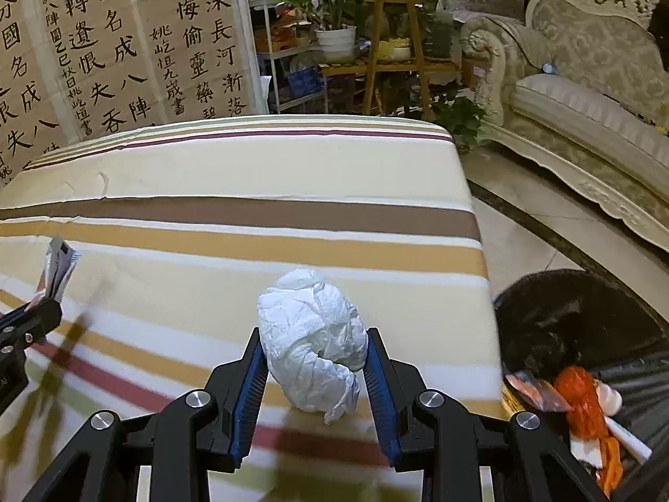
[request] width of the crumpled white paper ball? Roughly is fine.
[reply] The real-world width of the crumpled white paper ball is close to 3 centimetres.
[request] Please estimate the real-world length of the crumpled white paper ball, taking its longest visible dimension. Roughly is fine.
[reply] From one end to the other, the crumpled white paper ball is roughly 6 centimetres.
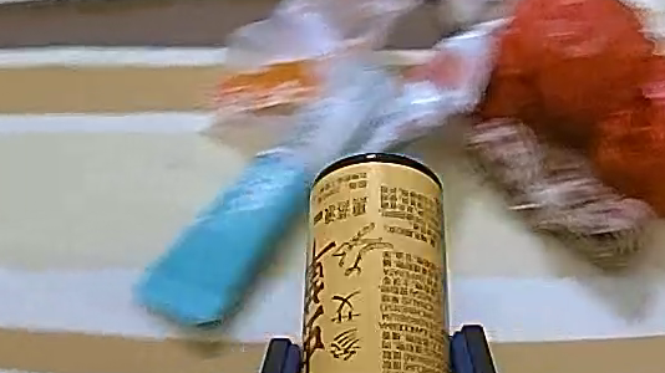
[request] width of the patterned packet? Roughly is fine.
[reply] The real-world width of the patterned packet is close to 2 centimetres.
